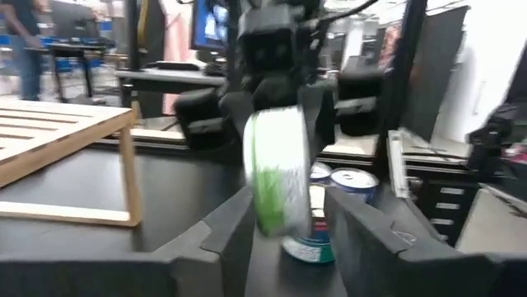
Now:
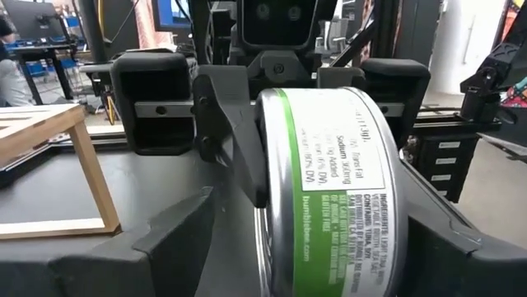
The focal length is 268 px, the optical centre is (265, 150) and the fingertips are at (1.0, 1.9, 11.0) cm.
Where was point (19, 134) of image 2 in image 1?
[87, 130]
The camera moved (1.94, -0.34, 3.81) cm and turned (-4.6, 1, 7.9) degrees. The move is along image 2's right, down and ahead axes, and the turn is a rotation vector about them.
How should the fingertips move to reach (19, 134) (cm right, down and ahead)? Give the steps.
Same point in image 1: (87, 130)
Lens distortion: small
With the camera's turn undone = (87, 130) rotated by (4.6, -1, -7.9) degrees = (77, 133)
Parallax in x = 77 − 19 = 58 px
Pixels from centre = 77 − 265 = -188 px
Depth = (focal length × move right − pixels from centre × move ahead) ÷ parallax = (268 × 1.94 − (-188) × 3.81) ÷ 58 = (519.92 − (-716.28)) ÷ 58 = 1236.2 ÷ 58 = 21.3 cm
Right of the camera ≈ -19.9 cm
Down from the camera ≈ -1.4 cm
From the fingertips = (right, down, depth) − fingertips = (-19.9, -1.4, 21.3) − (1.0, 1.9, 11.0) = (-20.9, -3.3, 10.3) cm
Would closing now pinch that exact spot? no
